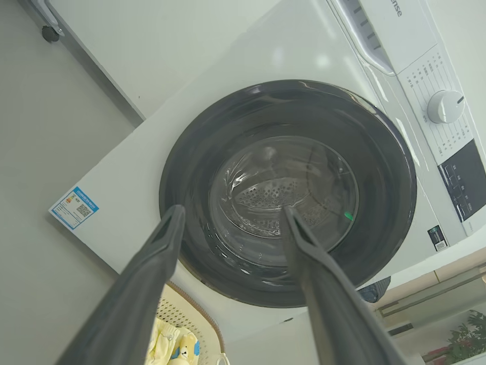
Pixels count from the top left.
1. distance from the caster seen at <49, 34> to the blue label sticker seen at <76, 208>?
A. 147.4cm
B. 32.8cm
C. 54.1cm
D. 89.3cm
D
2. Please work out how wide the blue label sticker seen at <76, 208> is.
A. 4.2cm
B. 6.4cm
B
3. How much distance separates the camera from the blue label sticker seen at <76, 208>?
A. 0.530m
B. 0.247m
A
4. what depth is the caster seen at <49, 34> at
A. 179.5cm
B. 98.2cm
B
